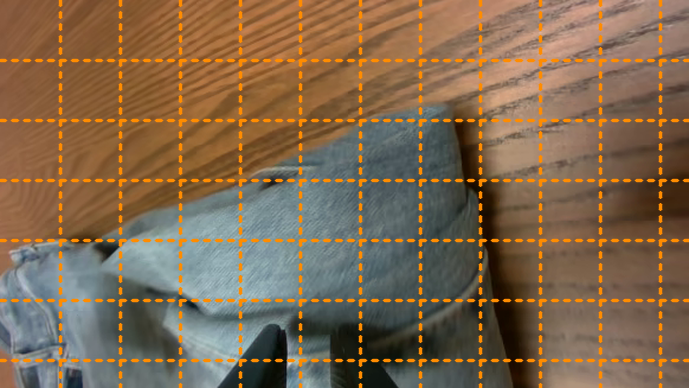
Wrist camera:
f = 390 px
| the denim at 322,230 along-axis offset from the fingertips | 0.030 metres |
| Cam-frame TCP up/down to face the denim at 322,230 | Up |
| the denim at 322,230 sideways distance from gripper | Right 0.005 metres |
